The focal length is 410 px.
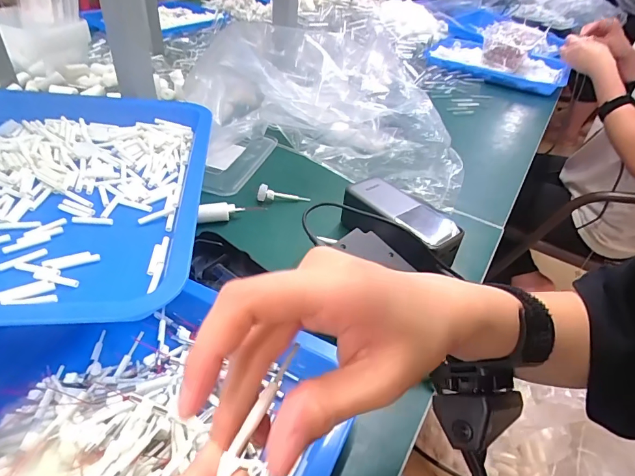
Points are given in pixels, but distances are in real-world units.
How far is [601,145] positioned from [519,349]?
92.1cm

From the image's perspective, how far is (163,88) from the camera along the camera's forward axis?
0.697 m

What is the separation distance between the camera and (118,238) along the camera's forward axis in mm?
322

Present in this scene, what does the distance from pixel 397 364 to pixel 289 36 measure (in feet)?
2.006

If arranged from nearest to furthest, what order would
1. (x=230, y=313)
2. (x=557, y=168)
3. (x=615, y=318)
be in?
(x=230, y=313), (x=615, y=318), (x=557, y=168)

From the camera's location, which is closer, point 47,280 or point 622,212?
point 47,280

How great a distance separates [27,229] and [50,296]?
84 millimetres

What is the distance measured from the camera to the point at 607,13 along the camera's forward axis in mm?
1405

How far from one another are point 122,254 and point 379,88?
433mm

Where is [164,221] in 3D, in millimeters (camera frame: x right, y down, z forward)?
(-128, -14, 341)

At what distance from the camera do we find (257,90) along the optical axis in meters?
0.543

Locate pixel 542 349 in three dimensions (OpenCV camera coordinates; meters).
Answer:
(0.128, 0.064, 0.231)

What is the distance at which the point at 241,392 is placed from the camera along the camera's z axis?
0.487ft

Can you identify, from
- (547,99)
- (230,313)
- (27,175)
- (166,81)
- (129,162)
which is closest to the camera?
(230,313)

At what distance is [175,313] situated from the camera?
1.098ft

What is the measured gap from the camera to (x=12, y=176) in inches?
14.31

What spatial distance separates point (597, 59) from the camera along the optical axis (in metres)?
0.817

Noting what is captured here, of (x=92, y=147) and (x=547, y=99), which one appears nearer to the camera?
(x=92, y=147)

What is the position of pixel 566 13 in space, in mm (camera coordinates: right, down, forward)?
(833, -750, 1358)

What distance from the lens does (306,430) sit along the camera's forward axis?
13.6 centimetres

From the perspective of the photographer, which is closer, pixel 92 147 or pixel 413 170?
pixel 92 147

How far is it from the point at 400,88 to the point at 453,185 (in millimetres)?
158

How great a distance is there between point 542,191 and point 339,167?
2.401 ft
